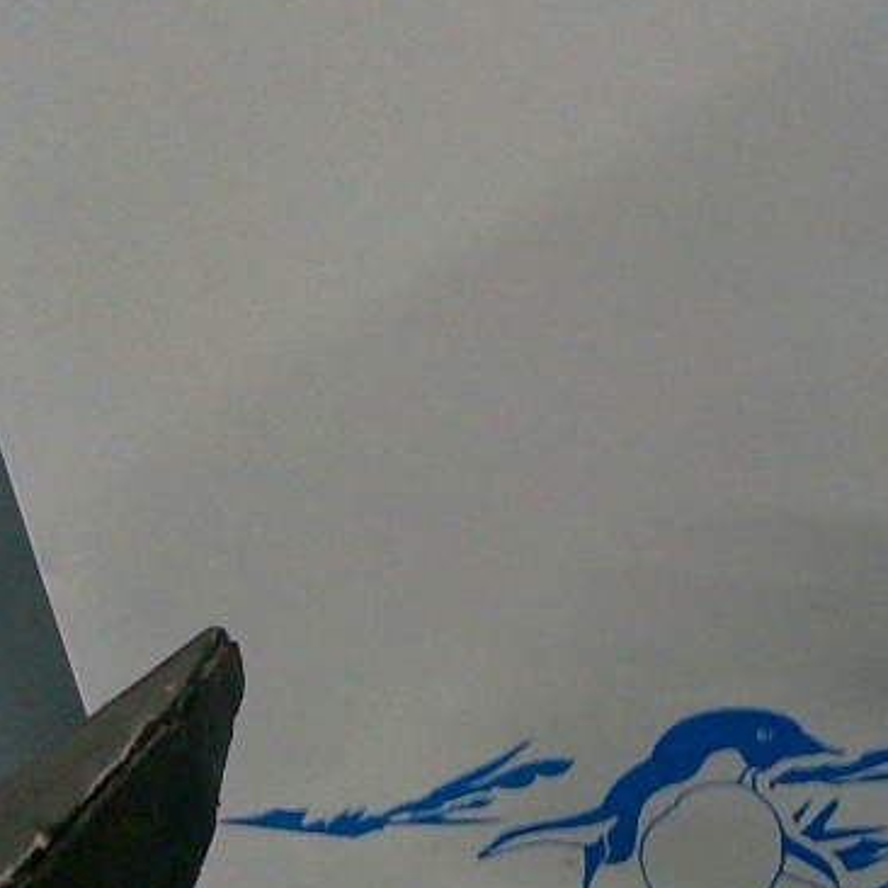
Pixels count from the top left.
[INFO] Up or down in image to aim the fingers at the blue penguin at (697, 855): down
[INFO] L/R of the blue penguin at (697, 855) w.r.t. gripper: right
[INFO] approach-axis distance from the jaw tips to the blue penguin at (697, 855): 99mm
